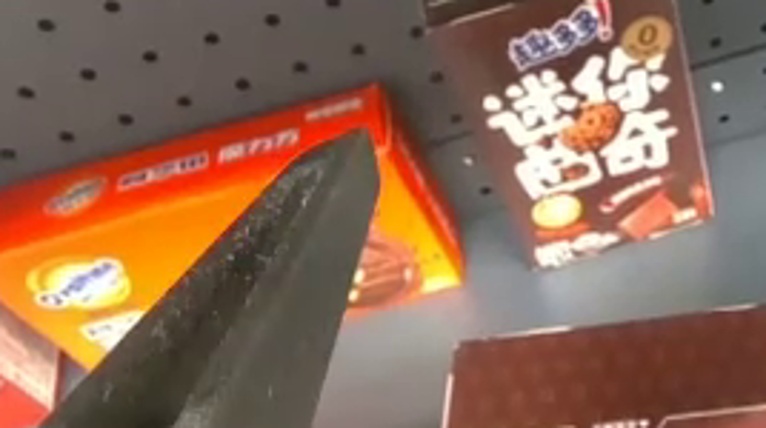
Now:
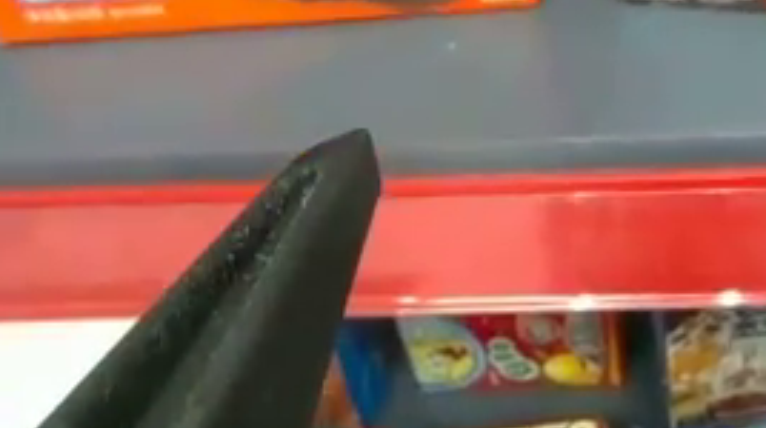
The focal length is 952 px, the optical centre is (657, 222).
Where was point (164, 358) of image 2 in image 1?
on the gripper
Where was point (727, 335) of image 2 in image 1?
out of view
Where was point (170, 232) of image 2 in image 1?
out of view
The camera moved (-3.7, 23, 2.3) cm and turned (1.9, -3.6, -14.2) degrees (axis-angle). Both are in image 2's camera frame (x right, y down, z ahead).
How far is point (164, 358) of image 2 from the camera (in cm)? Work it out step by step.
In image 1: it moves with the camera, so can't triangulate
Depth by eye ≈ 8.6 cm
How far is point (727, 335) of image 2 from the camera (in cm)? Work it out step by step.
In image 1: out of view, so can't triangulate
Depth by eye ≈ 57.3 cm
